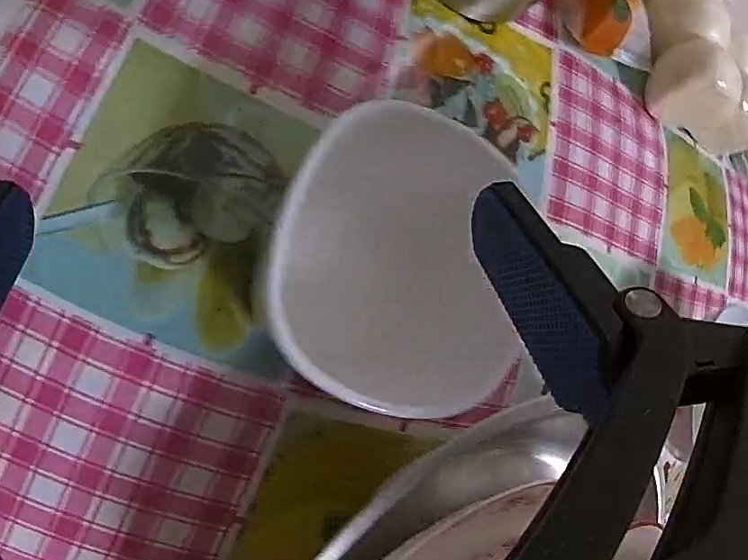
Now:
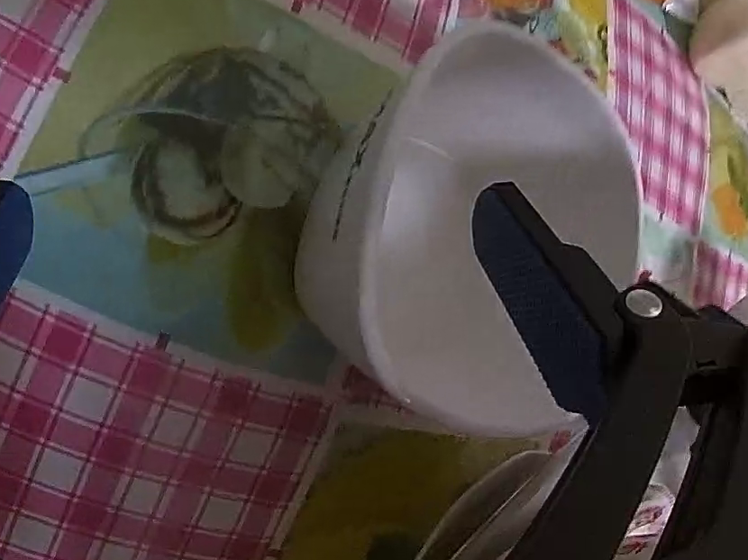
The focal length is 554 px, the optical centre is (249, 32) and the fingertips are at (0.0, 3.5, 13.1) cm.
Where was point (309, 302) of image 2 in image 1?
[262, 314]
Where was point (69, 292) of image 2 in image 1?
[79, 300]
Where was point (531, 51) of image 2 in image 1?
[426, 120]
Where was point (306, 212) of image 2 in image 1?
[261, 245]
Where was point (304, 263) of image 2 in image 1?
[258, 285]
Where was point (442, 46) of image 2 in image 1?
[339, 122]
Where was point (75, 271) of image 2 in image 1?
[84, 285]
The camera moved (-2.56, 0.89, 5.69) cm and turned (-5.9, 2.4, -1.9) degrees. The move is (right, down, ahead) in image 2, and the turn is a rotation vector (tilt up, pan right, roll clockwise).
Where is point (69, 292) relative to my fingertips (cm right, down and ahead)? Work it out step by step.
Same point in image 1: (79, 300)
Lens distortion: too large to triangulate
Estimated depth ~ 13.5 cm
Right of the camera ~ -4.9 cm
Down from the camera ~ 7.2 cm
Offset = (right, down, depth) - fingertips = (-4.9, 7.2, 13.5) - (0.0, 3.5, 13.1) = (-4.9, 3.7, 0.4) cm
Between the fingers? no
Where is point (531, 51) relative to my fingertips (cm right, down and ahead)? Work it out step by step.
Same point in image 1: (426, 120)
Lens distortion: too large to triangulate
Estimated depth ~ 14.5 cm
Right of the camera ~ 8.1 cm
Down from the camera ~ 0.6 cm
Offset = (right, down, depth) - fingertips = (8.1, 0.6, 14.5) - (0.0, 3.5, 13.1) = (8.1, -2.9, 1.4) cm
Between the fingers? no
